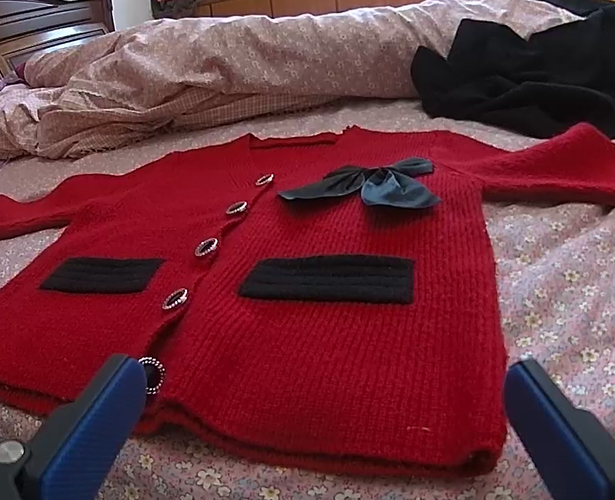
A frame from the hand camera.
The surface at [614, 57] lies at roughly 22.9 inches from the camera.
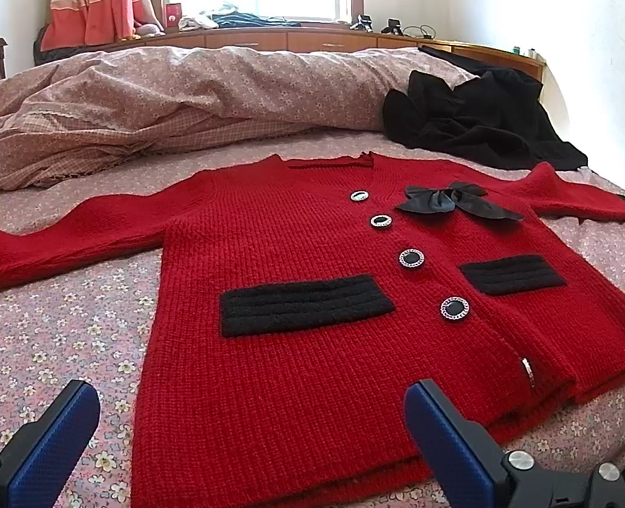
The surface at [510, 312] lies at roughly 9.6 inches from the camera.
